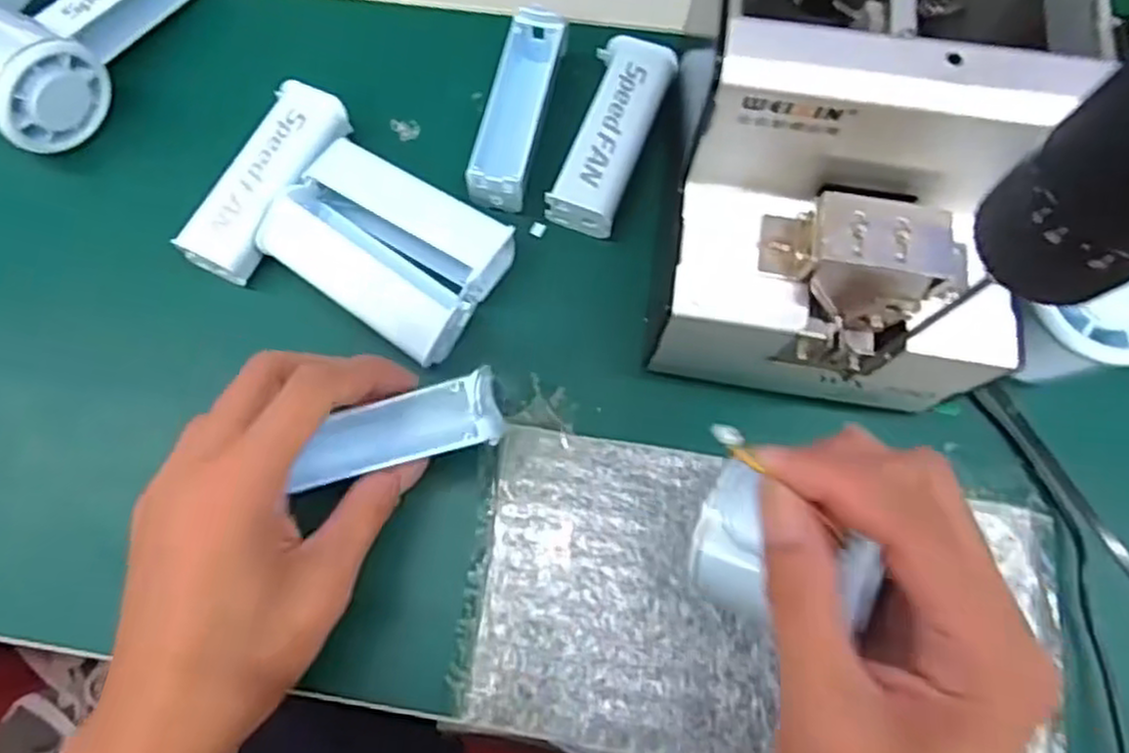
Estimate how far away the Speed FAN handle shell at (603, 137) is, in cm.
37.3
